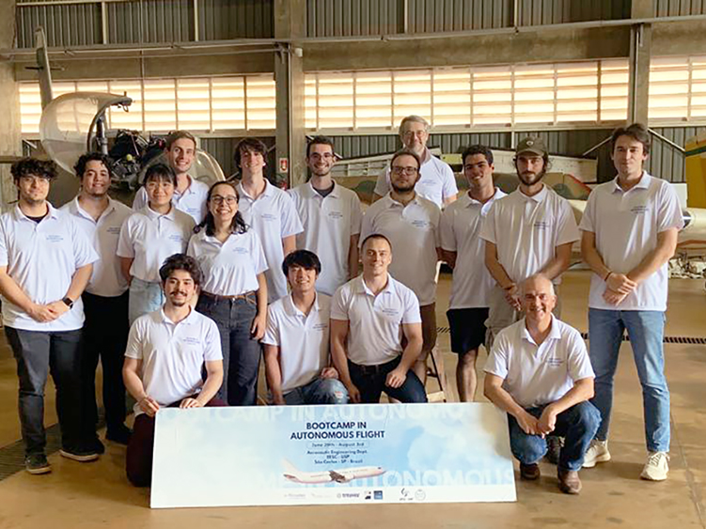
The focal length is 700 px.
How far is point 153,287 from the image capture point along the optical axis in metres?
3.63

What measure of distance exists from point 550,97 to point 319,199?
11414mm

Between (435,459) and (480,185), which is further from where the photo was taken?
(480,185)

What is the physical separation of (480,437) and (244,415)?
42.4 inches

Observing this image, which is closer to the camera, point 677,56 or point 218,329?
point 218,329

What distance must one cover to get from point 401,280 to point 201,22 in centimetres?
1306

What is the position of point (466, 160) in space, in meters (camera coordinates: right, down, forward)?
(0.63, -0.57, 3.87)

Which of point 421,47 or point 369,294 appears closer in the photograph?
point 369,294

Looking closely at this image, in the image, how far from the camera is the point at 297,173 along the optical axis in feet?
48.1

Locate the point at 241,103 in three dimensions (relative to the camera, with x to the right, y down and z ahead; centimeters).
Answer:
(-249, -358, 1552)

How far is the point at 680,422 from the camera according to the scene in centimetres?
449

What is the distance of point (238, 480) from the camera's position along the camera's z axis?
10.2ft

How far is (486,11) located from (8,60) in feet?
35.4

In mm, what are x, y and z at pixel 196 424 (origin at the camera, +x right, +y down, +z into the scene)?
(-709, 726, 3162)

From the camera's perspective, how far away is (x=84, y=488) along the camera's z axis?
3359 mm

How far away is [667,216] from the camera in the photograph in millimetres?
3321

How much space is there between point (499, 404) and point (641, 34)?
12.1 meters

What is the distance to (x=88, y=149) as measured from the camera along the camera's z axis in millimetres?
6963

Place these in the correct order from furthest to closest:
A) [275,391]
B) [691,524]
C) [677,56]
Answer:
[677,56]
[275,391]
[691,524]

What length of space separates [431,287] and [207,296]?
1.23 meters

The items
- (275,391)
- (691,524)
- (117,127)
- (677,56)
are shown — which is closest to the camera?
(691,524)

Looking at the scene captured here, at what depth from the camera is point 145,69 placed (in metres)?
15.5

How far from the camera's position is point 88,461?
3.70m
